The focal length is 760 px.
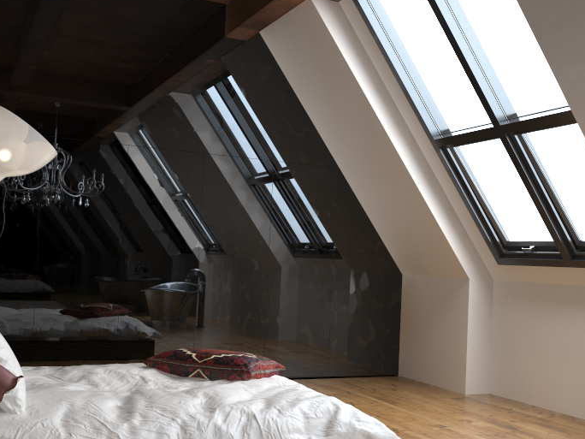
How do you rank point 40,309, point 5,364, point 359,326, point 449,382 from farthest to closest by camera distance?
point 359,326 → point 449,382 → point 40,309 → point 5,364

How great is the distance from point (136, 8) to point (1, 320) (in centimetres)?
280

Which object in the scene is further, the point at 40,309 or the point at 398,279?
the point at 398,279

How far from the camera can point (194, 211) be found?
670cm

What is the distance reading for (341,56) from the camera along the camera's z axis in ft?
20.1

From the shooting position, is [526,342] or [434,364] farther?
[434,364]

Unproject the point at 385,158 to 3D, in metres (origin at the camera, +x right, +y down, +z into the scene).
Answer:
(0.80, -0.52, 6.50)

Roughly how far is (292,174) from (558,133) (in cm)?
272

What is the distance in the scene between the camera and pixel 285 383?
4.24 m

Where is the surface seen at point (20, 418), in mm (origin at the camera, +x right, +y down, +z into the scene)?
(-1101, 810, 3133)

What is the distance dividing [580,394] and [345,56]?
320 cm

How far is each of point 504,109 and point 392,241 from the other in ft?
7.37

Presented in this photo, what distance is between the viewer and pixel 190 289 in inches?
262

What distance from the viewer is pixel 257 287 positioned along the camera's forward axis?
6910 millimetres

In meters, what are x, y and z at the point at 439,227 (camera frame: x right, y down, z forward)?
(1.26, 0.07, 6.44)

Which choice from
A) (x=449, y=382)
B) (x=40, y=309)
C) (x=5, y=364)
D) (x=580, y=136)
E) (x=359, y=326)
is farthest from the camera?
(x=359, y=326)

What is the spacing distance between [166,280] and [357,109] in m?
2.19

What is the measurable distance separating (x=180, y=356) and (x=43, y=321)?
212cm

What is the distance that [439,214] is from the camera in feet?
21.1

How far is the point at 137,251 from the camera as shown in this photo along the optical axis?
6485mm

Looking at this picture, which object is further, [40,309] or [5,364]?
[40,309]

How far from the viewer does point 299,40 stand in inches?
256

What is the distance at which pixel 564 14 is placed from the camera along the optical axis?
13.4ft
